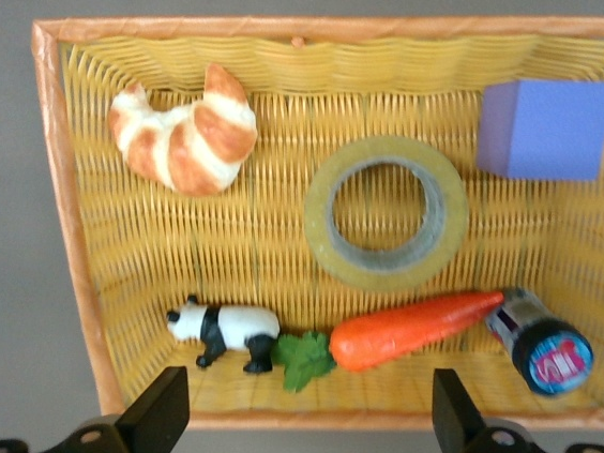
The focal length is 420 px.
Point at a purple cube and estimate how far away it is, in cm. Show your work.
Location: (543, 130)
Opposite edges: (544, 179), (547, 81)
Apparent size = √((547 - 544)² + (179 - 81)²) = 98 px
True size ≈ 6.0 cm
Distance = focal length × true size / apparent size = 420 × 6.0 / 98 = 25.7 cm
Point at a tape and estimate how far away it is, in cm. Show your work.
Location: (403, 268)
Opposite edges: (304, 213), (467, 213)
Apparent size = 467 - 304 = 163 px
True size ≈ 11.2 cm
Distance = focal length × true size / apparent size = 420 × 11.2 / 163 = 28.9 cm
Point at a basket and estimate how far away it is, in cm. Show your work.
Location: (331, 81)
Opposite edges: (354, 18), (354, 427)
Apparent size = 427 - 18 = 409 px
True size ≈ 27.8 cm
Distance = focal length × true size / apparent size = 420 × 27.8 / 409 = 28.5 cm
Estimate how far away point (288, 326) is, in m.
0.354
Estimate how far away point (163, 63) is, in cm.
28.2
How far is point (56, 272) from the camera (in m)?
0.348
